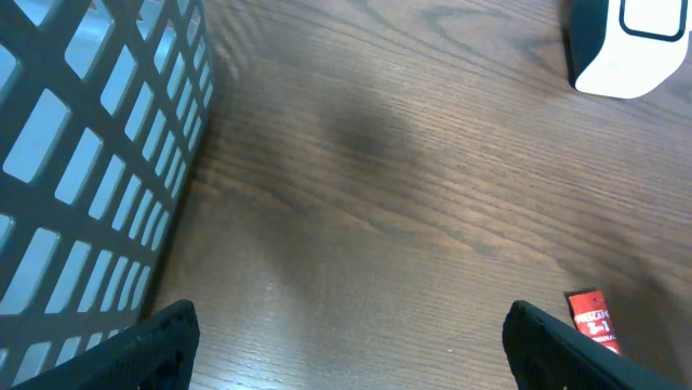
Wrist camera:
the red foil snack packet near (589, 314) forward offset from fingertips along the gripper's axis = 15.6 centimeters
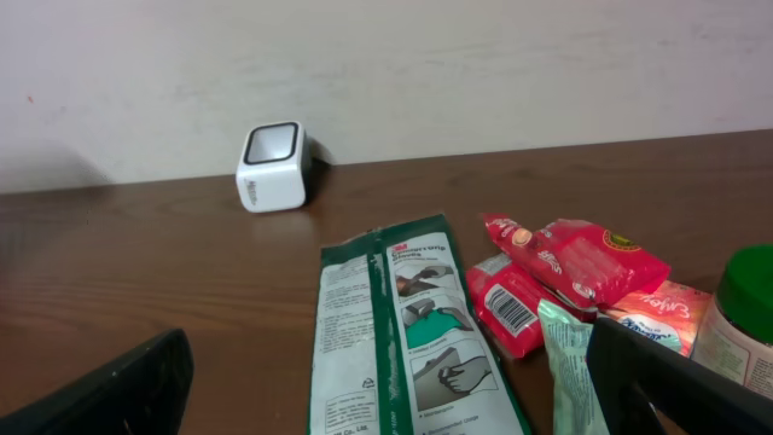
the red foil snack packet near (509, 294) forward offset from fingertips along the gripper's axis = 16.9 centimeters
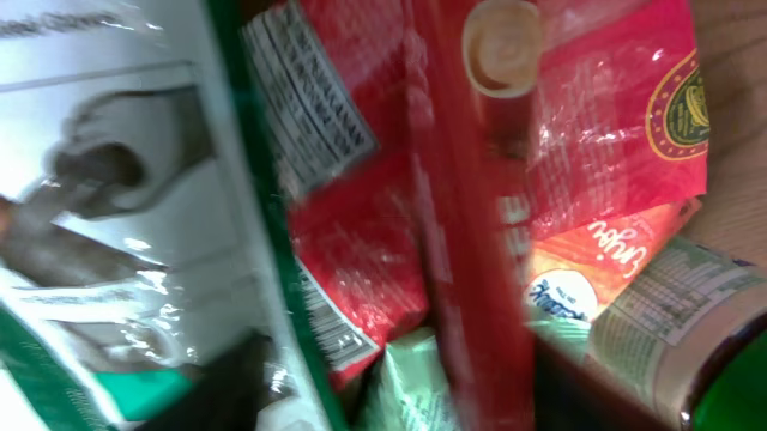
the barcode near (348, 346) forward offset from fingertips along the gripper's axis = 1.1 centimeters
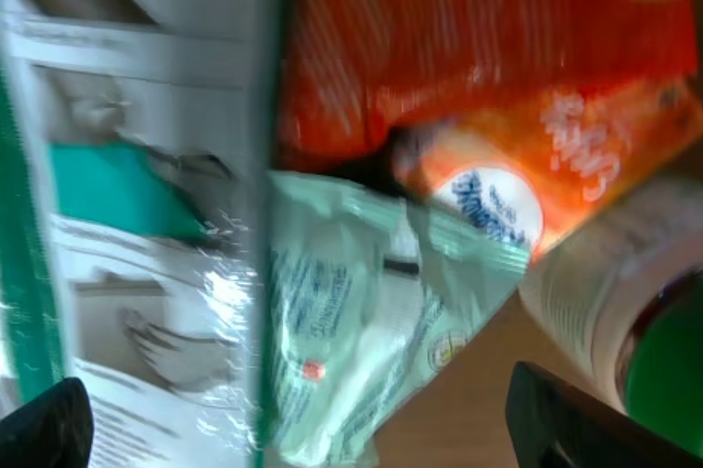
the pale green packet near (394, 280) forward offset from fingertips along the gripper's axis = 4.3 centimeters
